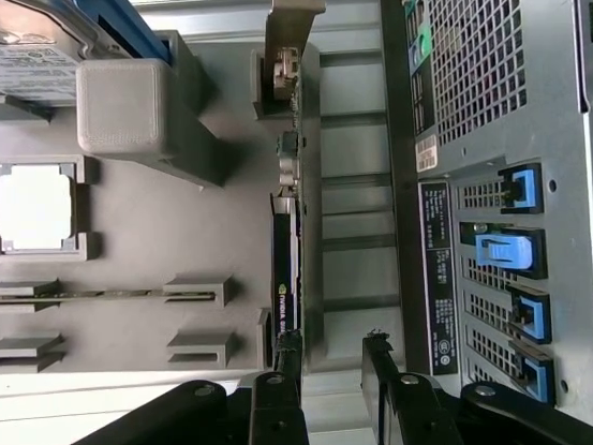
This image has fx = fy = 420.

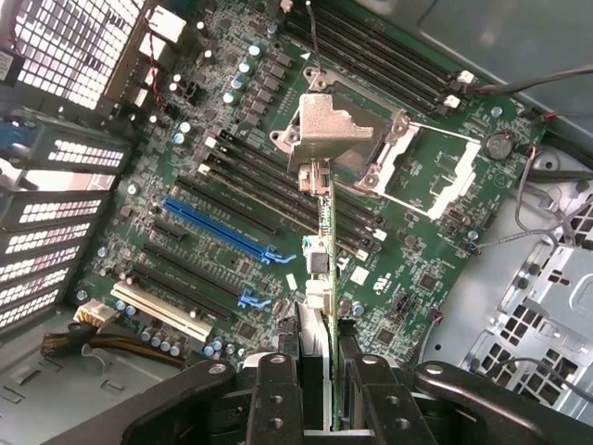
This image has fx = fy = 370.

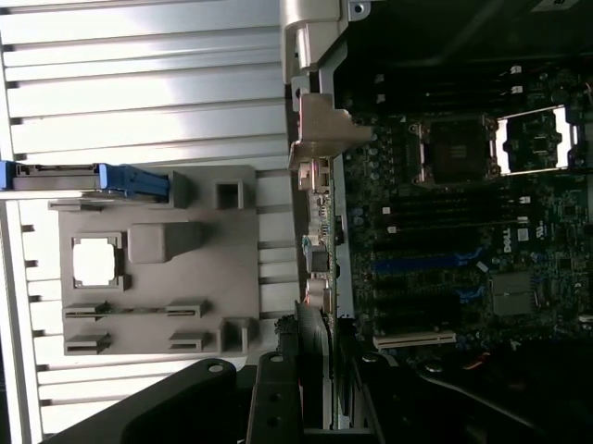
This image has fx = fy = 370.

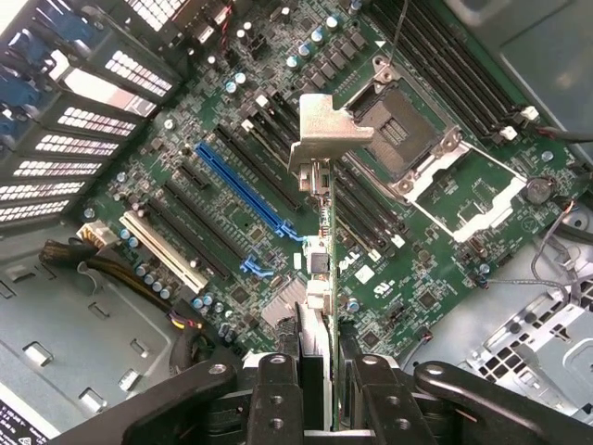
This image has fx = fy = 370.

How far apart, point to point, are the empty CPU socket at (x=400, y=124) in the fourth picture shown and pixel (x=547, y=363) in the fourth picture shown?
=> ~0.192m
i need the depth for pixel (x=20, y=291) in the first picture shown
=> ~0.247m
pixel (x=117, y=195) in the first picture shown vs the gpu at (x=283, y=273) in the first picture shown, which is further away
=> Pixel (x=117, y=195) in the first picture shown
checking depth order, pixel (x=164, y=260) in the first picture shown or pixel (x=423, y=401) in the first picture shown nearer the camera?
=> Pixel (x=423, y=401) in the first picture shown
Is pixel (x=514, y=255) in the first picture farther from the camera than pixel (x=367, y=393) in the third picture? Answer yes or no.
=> Yes
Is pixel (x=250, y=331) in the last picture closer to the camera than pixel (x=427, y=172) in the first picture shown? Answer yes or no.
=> No
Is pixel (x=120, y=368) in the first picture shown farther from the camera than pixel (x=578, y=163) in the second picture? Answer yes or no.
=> No
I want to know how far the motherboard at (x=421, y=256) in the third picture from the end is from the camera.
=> ~0.305m
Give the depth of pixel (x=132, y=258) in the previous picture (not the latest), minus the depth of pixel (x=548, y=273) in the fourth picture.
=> -0.056m
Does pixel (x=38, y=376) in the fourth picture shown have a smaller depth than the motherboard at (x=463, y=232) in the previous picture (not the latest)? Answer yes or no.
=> Yes
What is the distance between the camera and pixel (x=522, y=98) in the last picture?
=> ~0.278m
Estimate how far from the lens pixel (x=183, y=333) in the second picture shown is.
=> ~0.309m
